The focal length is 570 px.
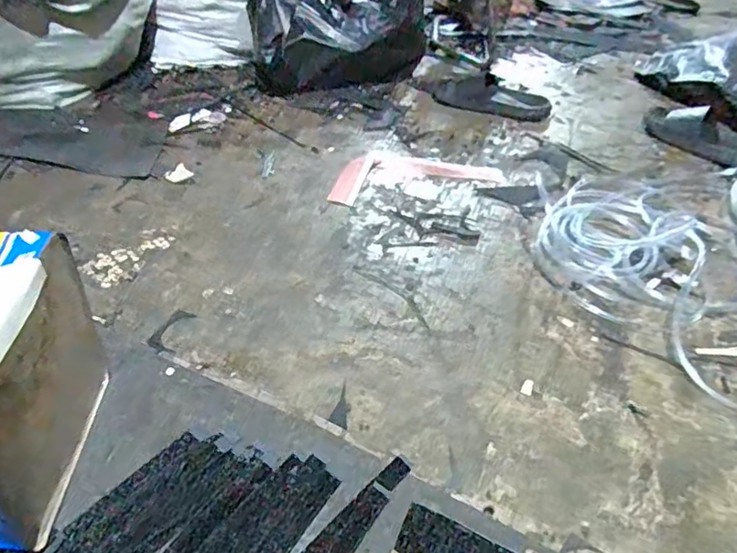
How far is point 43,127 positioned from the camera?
120.1cm

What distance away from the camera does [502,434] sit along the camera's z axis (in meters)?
0.741

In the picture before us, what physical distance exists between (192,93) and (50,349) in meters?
0.982

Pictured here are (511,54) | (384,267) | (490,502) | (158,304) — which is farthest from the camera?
(511,54)

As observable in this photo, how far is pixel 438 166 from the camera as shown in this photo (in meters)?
1.220

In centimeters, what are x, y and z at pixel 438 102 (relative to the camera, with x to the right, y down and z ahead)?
(15.6, -41.9, 144.5)

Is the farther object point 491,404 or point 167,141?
point 167,141

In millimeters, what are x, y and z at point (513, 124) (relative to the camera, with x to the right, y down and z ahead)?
(319, -343, 1386)

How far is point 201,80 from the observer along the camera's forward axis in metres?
1.438

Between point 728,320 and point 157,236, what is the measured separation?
910 mm

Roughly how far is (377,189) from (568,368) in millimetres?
488

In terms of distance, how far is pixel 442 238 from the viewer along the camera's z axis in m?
1.032

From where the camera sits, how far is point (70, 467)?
1.887ft

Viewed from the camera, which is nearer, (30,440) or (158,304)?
(30,440)

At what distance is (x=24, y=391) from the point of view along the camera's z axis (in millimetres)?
476

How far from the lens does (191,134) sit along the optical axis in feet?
4.012

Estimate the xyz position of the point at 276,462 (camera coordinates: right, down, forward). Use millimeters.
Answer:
(-107, 210, 621)

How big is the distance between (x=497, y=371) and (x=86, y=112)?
43.26 inches

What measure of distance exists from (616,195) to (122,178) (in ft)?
3.141

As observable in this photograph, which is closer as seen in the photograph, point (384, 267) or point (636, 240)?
point (384, 267)

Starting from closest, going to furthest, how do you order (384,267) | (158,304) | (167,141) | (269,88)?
(158,304)
(384,267)
(167,141)
(269,88)

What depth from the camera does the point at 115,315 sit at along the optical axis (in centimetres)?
77.4

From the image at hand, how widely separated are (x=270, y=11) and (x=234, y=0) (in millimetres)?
172
